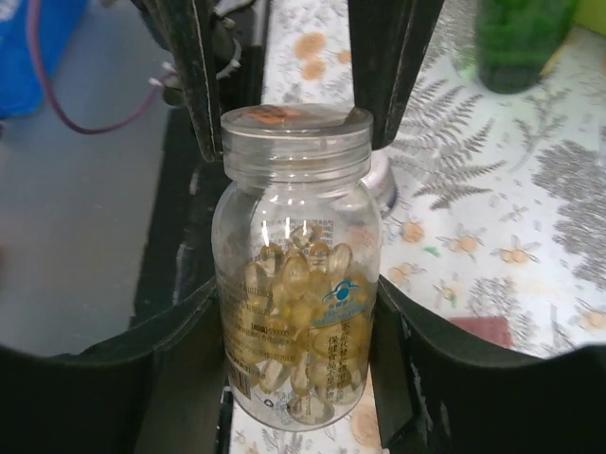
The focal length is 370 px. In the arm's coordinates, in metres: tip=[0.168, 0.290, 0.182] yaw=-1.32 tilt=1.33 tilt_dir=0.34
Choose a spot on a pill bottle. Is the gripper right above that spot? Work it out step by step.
Pill bottle: at (297, 218)
Going straight down, the gripper lands at: (299, 278)
Gap right in the image ≈ 0.022 m
Gap up in the image ≈ -0.004 m
Image right, in the arm's axes = (cos(yaw), sin(yaw)) = (cos(-1.32), sin(-1.32)) = (0.248, -0.969)
Image up, in the arm's axes = (-sin(yaw), cos(yaw)) = (0.969, 0.248)
Move = gap right × image right + gap up × image up = 0.022 × (0.248, -0.969) + (-0.004) × (0.969, 0.248) = (0.002, -0.022) m
Target = tip + move = (0.168, 0.290) + (0.002, -0.022) = (0.170, 0.268) m
Length of the move = √(0.002² + (-0.022)²) = 0.022 m
Lined up (within 0.02 m)? 0.022 ≥ 0.02, so no
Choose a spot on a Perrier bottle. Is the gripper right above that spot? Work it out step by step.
Perrier bottle: at (521, 33)
Going straight down, the gripper lands at: (299, 278)
Gap right in the image ≈ 0.135 m
Gap up in the image ≈ 0.198 m
Image right, in the arm's axes = (cos(yaw), sin(yaw)) = (cos(-1.32), sin(-1.32)) = (0.248, -0.969)
Image up, in the arm's axes = (-sin(yaw), cos(yaw)) = (0.969, 0.248)
Move = gap right × image right + gap up × image up = 0.135 × (0.248, -0.969) + 0.198 × (0.969, 0.248) = (0.225, -0.082) m
Target = tip + move = (0.168, 0.290) + (0.225, -0.082) = (0.393, 0.208) m
Length of the move = √(0.225² + (-0.082)²) = 0.239 m
Lined up (within 0.02 m)? 0.239 ≥ 0.02, so no
